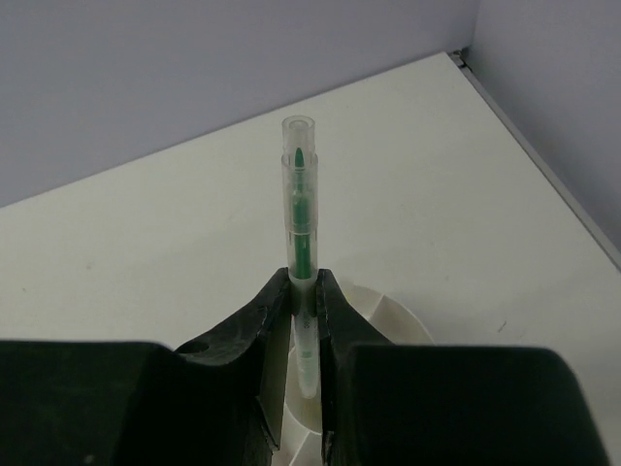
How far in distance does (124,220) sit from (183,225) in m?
0.084

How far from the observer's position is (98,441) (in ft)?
0.098

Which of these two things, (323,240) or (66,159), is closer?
(323,240)

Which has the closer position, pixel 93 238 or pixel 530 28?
pixel 530 28

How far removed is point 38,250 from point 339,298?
0.508 metres

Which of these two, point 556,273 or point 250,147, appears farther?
point 250,147

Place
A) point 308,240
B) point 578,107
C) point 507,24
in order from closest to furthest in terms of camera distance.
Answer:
point 308,240 < point 578,107 < point 507,24

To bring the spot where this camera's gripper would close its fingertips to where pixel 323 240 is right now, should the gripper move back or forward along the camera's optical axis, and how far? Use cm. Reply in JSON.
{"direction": "forward", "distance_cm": 26.5}

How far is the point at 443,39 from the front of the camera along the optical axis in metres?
0.519

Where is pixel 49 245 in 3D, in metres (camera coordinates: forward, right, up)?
(0.473, -0.338, -0.019)

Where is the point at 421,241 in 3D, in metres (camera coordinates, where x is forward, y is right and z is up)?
(0.396, 0.107, -0.012)

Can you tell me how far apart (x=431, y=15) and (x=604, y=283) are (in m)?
0.373

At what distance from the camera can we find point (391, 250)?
396mm

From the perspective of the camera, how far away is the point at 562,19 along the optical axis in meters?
0.372

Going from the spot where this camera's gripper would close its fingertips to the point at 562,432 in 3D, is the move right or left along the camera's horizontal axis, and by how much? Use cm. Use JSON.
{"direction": "right", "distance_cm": 2.5}

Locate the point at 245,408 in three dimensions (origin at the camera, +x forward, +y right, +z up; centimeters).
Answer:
(6.3, -1.2, -3.0)

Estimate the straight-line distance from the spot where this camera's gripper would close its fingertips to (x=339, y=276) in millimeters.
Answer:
246

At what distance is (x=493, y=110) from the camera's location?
474 mm

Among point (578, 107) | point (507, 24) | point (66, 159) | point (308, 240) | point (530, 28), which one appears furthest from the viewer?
point (66, 159)

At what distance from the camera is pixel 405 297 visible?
1.213 ft

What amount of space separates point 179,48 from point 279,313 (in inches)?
16.29

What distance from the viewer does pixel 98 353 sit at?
0.034m

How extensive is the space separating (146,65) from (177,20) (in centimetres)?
6.4

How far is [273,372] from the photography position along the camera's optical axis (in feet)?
0.309

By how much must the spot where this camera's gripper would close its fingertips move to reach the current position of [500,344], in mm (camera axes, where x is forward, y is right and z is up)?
(188, 167, -82)

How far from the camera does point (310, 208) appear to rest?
116 millimetres

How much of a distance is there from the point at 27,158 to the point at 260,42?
327 mm
